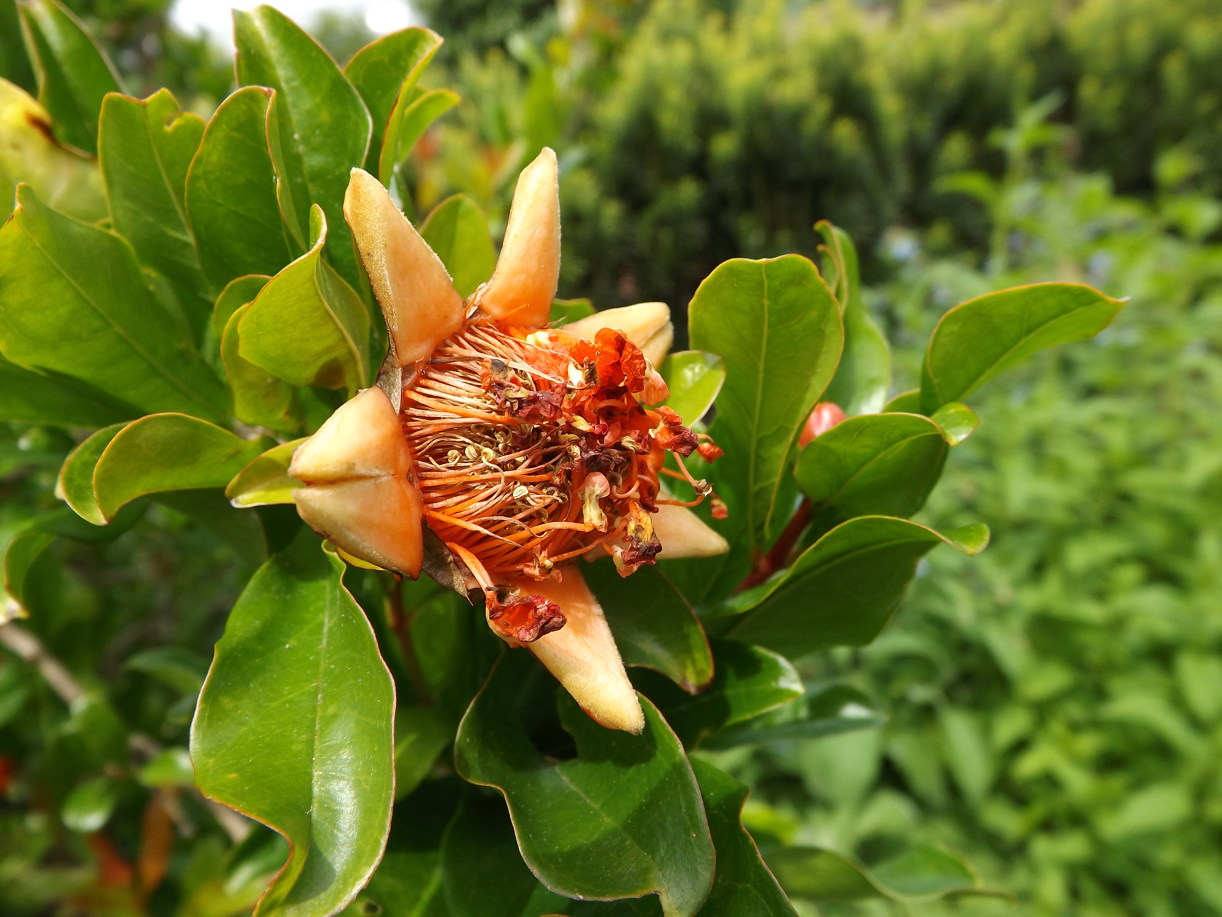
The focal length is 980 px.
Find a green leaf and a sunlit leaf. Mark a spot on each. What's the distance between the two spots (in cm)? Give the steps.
Green leaf: at (764, 374), depth ~ 8.9 cm
Sunlit leaf: at (842, 584), depth ~ 9.2 cm
Gap in the image plane ~ 2.1 cm
Depth gap = 9.2 - 8.9 = 0.3 cm
Distance = sqrt(gap in the image plane**2 + depth gap**2) = sqrt(2.1**2 + 0.3**2) = 2.1 cm
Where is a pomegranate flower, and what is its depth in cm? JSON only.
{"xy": [505, 443], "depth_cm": 7.9}
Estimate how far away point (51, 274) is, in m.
0.079
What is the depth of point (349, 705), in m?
0.073
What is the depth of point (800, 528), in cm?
10.0
